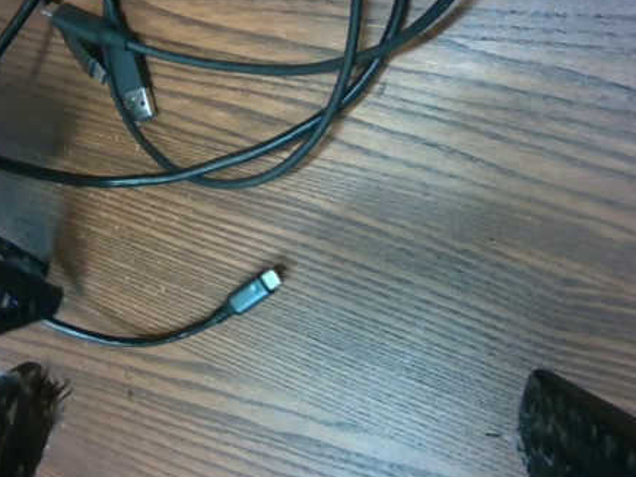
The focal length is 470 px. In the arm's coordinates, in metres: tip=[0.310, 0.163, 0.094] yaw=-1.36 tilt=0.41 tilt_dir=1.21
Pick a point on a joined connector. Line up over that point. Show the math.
Joined connector: at (257, 291)
Going straight down, the gripper lands at: (384, 256)
Gap right in the image ≈ -0.053 m
Gap up in the image ≈ -0.020 m
Image right, in the arm's axes = (cos(yaw), sin(yaw)) = (cos(-1.36), sin(-1.36)) = (0.209, -0.978)
Image up, in the arm's axes = (-sin(yaw), cos(yaw)) = (0.978, 0.209)
Move = gap right × image right + gap up × image up = -0.053 × (0.209, -0.978) + (-0.020) × (0.978, 0.209) = (-0.031, 0.048) m
Goal = tip + move = (0.310, 0.163) + (-0.031, 0.048) = (0.279, 0.211) m
Distance to move = √((-0.031)² + 0.048²) = 0.057 m
Lined up before moving (within 0.02 m)? 0.057 ≥ 0.02, so no
